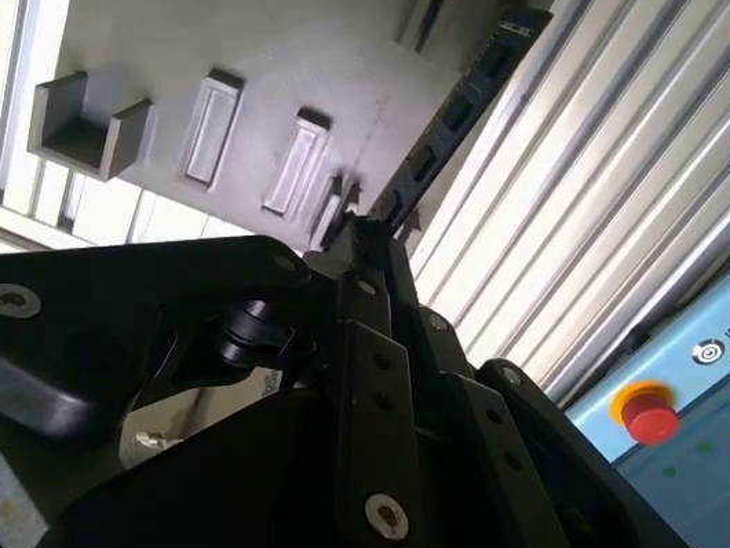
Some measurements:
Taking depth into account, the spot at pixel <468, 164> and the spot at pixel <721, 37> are 13 cm apart.
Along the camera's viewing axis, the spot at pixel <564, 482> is 10 cm out.
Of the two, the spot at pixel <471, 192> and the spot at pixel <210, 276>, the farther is the spot at pixel <471, 192>.
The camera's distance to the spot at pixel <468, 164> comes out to 30 cm.
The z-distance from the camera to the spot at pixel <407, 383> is 9 cm.
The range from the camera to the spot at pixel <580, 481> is 10 cm.
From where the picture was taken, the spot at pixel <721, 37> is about 27 cm away.
